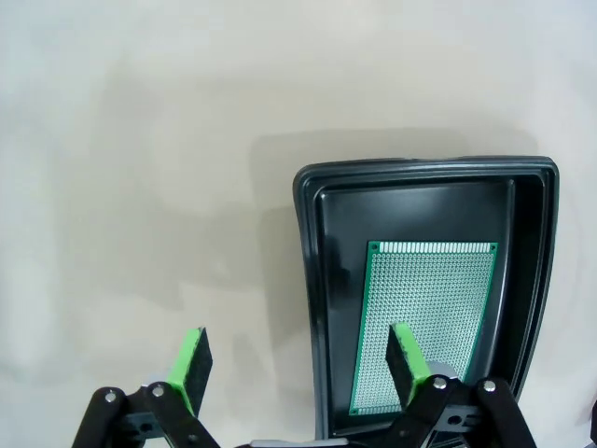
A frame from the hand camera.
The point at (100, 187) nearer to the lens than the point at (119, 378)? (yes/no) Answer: Yes
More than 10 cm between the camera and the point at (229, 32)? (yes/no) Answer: Yes
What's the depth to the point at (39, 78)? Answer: 14.2 cm
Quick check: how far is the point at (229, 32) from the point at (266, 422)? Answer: 23.5 cm
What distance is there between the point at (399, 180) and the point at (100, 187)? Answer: 15.4 cm
